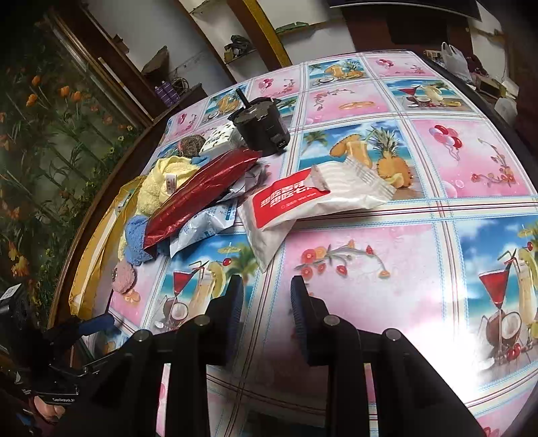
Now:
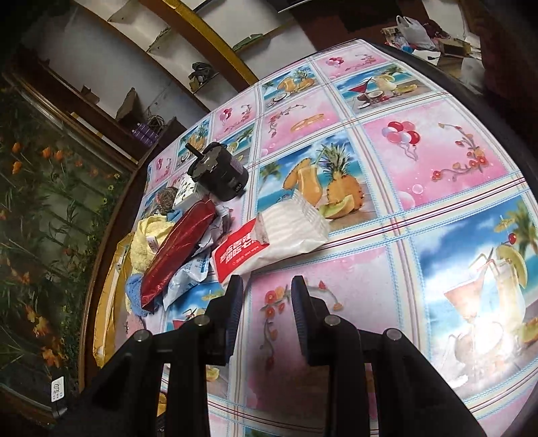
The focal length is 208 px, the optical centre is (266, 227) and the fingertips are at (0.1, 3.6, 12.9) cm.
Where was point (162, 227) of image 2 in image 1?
[185, 169]
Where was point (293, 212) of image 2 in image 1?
[348, 172]
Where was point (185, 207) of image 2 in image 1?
[214, 154]
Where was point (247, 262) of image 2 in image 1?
[302, 207]
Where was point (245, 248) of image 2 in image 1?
[299, 193]
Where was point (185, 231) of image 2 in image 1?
[220, 171]
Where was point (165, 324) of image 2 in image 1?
[163, 275]
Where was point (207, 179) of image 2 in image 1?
[251, 129]
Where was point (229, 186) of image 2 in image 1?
[272, 141]
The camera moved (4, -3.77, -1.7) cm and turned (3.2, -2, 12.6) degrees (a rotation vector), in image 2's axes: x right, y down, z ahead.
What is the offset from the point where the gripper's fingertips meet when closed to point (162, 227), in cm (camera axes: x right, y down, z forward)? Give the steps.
In image 1: (185, 169)
Lens distortion: too large to triangulate
Depth by eye ≈ 27.1 cm
Right of the camera ≈ -14.9 cm
Down from the camera ≈ -0.1 cm
From the fingertips = (right, down, depth) - fingertips = (-14.9, -0.1, 27.1) - (0.1, 3.6, 12.9) = (-15.0, -3.7, 14.2) cm
If I closed now, would that point be between the fingertips? no
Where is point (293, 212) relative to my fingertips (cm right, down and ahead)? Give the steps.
In image 1: (348, 172)
Lens distortion: too large to triangulate
Depth by eye ≈ 16.4 cm
Right of the camera = (x - centre x) · depth / focal length = (293 - 266) · 16.4 / 208 = 2.1 cm
Down from the camera = (y - centre y) · depth / focal length = (212 - 227) · 16.4 / 208 = -1.2 cm
From the fingertips = (right, down, depth) - fingertips = (2.1, -1.2, 16.4) - (0.1, 3.6, 12.9) = (2.0, -4.8, 3.5) cm
If I closed now, would that point be between the fingertips? no
